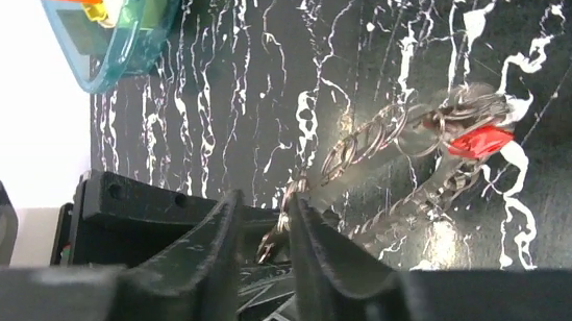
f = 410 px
finger-to-small red key tag gap (centimetres) ... 10.0
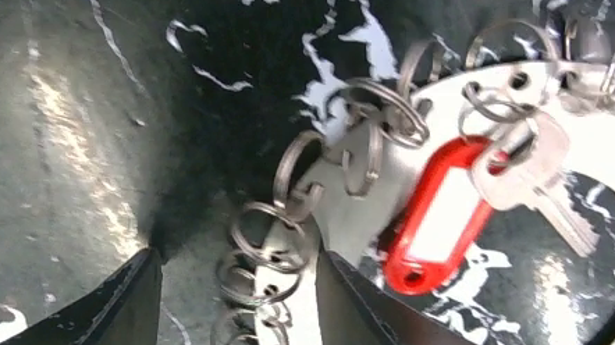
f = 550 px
finger-to-small red key tag gap (centimetres) ... 5.7
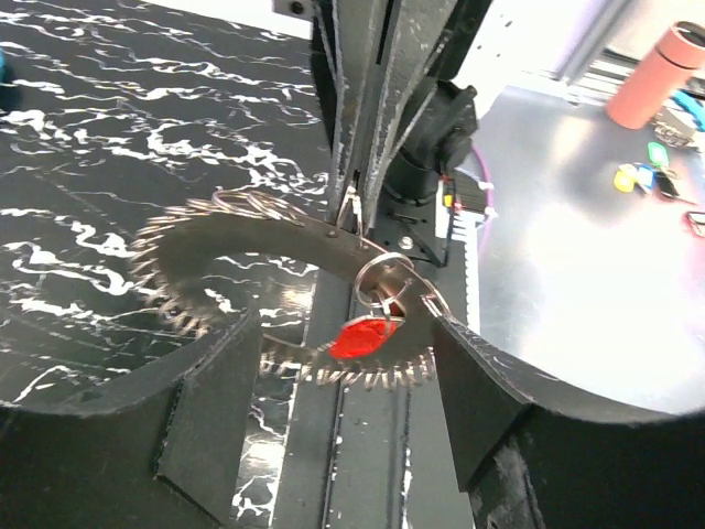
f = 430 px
finger-to-small red key tag gap (centimetres) ... 2.6
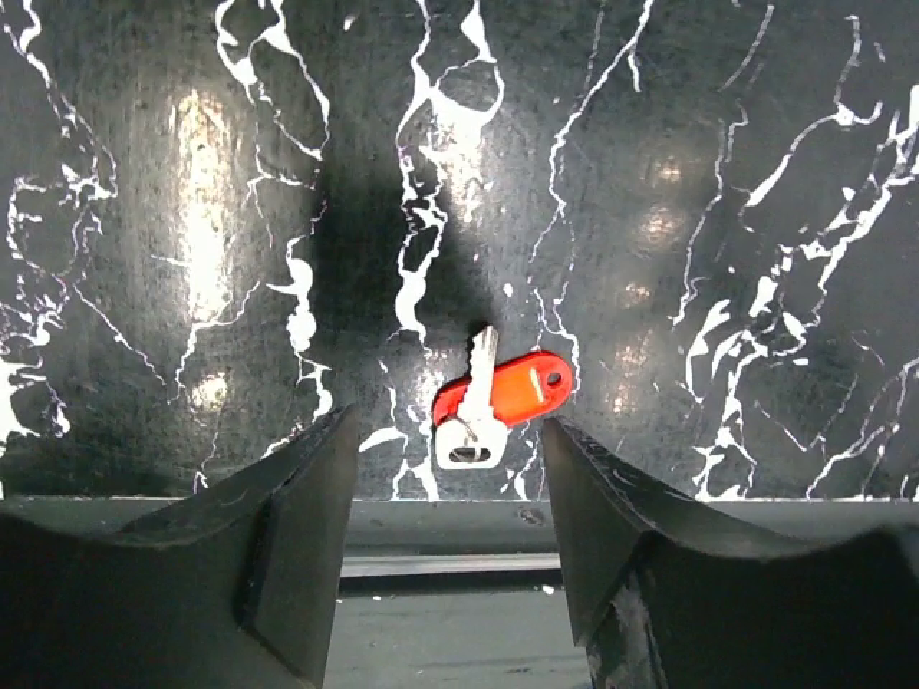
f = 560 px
finger-to-small red key gap (centimetres) ... 4.7
